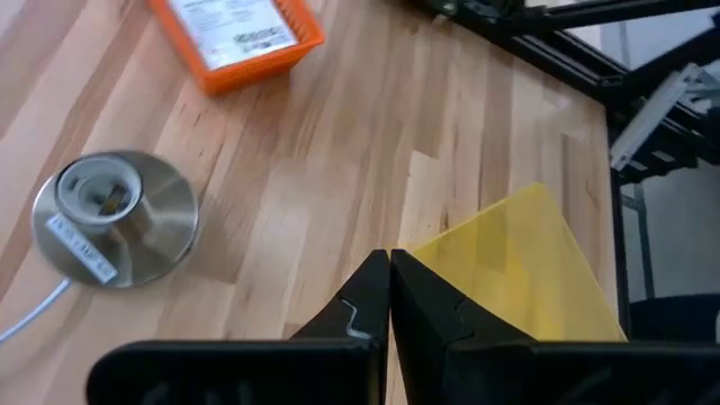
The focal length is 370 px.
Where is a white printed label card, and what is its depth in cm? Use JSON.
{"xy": [239, 29], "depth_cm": 30.3}
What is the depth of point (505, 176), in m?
0.434
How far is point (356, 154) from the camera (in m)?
0.360
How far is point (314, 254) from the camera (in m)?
0.317
